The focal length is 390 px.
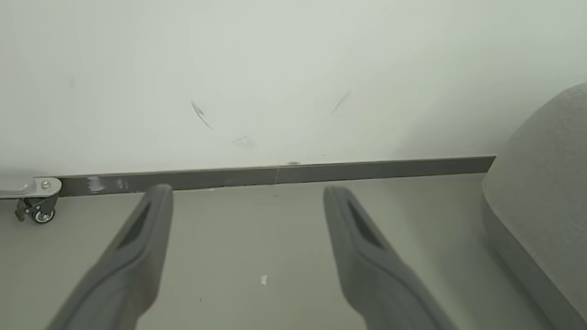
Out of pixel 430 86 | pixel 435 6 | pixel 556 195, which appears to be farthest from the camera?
pixel 430 86

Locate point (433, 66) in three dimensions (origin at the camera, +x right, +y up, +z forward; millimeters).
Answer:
(253, 181, 711)

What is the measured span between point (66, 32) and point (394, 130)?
0.62 metres

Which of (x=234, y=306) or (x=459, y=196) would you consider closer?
(x=234, y=306)

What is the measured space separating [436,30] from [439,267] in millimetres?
407

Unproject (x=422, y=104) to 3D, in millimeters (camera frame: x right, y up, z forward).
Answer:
(249, 119, 766)

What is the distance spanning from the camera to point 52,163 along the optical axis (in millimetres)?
645

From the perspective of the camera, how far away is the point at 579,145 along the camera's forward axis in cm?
51.6

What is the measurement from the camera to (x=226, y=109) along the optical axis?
667 mm

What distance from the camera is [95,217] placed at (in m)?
0.67

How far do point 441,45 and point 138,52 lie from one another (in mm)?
514

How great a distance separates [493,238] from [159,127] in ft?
2.00

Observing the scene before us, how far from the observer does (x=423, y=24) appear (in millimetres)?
651

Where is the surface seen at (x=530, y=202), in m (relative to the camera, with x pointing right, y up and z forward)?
(0.341, -0.054, 0.584)

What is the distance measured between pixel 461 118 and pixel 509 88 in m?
0.11

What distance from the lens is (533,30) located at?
70.8cm

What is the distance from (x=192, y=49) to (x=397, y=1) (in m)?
0.34

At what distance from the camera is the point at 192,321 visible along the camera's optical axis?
54.7 centimetres

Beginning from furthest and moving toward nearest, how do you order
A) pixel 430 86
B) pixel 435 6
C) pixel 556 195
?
1. pixel 430 86
2. pixel 435 6
3. pixel 556 195

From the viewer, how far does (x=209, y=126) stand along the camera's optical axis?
0.68 meters

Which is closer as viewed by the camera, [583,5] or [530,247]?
[530,247]

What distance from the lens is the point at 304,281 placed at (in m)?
0.63

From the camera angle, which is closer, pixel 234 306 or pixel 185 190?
pixel 234 306
